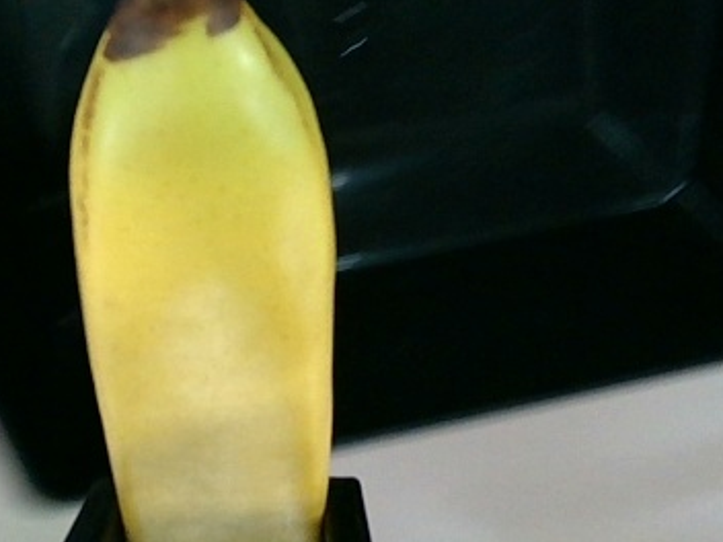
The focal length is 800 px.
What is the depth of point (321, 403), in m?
0.134
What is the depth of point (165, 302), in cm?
12.2
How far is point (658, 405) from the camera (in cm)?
46.8
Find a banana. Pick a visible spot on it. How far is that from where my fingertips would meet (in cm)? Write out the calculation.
Where the fingertips would meet: at (227, 523), depth ≈ 16.4 cm
Banana: at (200, 173), depth ≈ 11.3 cm
Ahead = object depth − fingertip depth = 11.3 − 16.4 = -5.1 cm
Right of the fingertips ≈ -0.1 cm
Down from the fingertips ≈ -6.9 cm
Total distance = √(ahead² + right² + down²) = √((-5.1)² + (-0.1)² + (-6.9)²) = 8.6 cm
